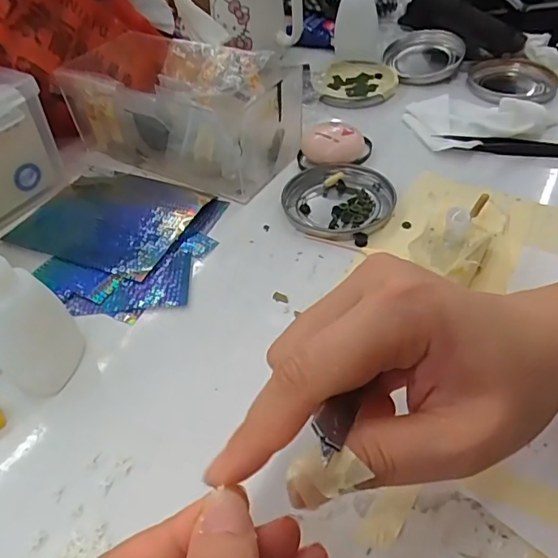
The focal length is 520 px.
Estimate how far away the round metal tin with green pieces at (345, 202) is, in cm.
37.2
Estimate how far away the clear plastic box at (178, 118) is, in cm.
41.4
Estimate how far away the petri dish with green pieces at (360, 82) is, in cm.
49.8
